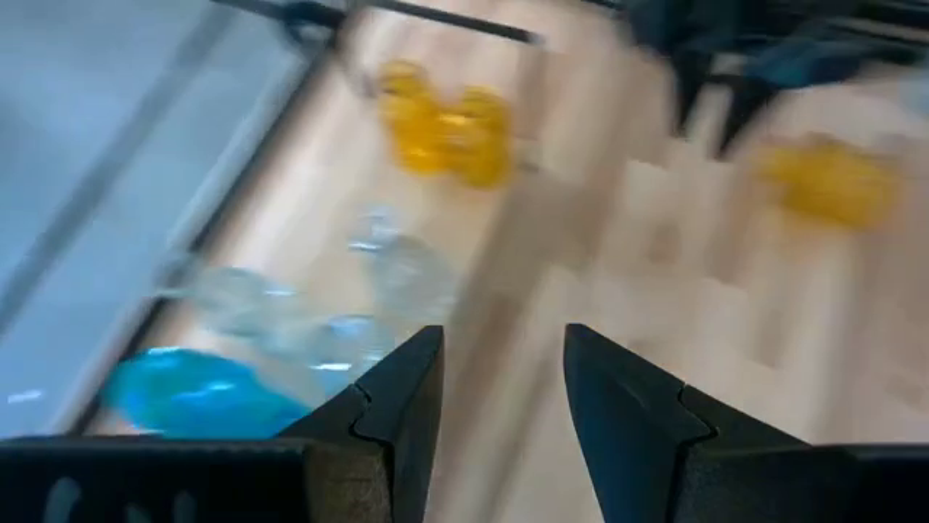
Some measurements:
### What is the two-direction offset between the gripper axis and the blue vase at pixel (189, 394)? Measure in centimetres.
20.0 to the left and 13.5 down

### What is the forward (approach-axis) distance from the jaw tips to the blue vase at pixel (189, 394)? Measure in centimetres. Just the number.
17.1

